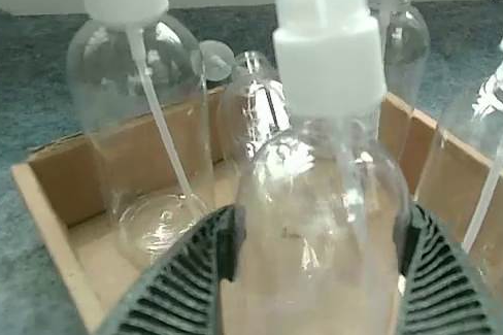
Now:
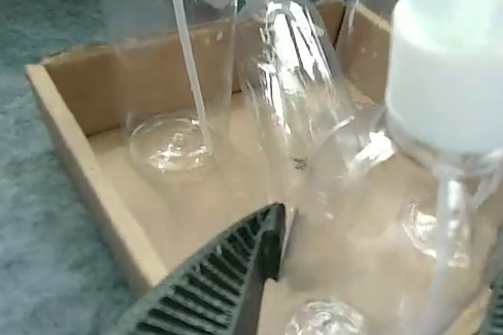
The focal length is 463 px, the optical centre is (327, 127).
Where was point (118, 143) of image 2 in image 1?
[107, 229]
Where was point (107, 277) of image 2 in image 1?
out of view
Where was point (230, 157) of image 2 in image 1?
hidden
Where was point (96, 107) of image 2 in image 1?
[82, 194]
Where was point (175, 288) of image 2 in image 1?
on the gripper
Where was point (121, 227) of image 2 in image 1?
out of view
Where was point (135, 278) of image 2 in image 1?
out of view
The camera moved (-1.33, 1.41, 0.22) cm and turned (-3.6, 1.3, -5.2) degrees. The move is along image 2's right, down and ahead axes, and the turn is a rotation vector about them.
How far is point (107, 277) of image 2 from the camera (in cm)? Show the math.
In image 1: out of view, so can't triangulate
Estimated depth ≈ 15.3 cm
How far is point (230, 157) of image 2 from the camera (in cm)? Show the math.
In image 1: hidden, so can't triangulate
Estimated depth ≈ 20.2 cm
